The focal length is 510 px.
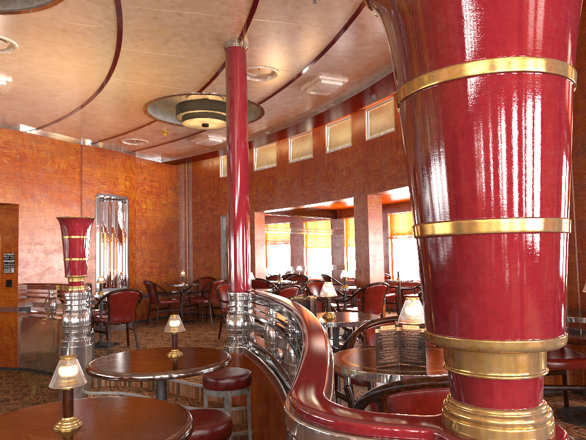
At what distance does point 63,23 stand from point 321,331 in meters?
3.85

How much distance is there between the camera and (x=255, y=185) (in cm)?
973

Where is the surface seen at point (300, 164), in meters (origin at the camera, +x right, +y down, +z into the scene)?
(0.12, -1.08, 8.82)

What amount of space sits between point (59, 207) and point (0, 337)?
2.15m

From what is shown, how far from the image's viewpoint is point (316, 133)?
8.47 m

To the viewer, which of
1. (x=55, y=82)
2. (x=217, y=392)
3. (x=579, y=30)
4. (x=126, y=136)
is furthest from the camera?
(x=126, y=136)

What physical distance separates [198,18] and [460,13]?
401 centimetres

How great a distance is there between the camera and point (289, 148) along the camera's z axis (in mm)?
9079

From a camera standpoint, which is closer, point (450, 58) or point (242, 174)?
point (450, 58)

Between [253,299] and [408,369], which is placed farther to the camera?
[253,299]

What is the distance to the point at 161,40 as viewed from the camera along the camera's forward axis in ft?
15.5

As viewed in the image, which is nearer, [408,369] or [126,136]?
[408,369]

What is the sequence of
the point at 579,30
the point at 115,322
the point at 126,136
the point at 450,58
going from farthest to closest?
the point at 126,136 > the point at 115,322 > the point at 579,30 > the point at 450,58

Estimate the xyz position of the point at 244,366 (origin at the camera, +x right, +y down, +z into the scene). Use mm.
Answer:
(-432, 1234, 4481)

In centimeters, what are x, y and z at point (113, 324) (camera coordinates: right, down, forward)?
(-306, 165, 861)

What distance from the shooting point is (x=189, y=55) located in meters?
5.09

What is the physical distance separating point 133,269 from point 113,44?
545cm

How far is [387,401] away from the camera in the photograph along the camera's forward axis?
1.47 meters

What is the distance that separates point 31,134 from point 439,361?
7629mm

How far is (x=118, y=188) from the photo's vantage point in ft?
30.0

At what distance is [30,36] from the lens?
4.59 metres

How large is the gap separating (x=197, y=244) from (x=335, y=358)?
8.86 metres

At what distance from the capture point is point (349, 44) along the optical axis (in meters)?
4.92
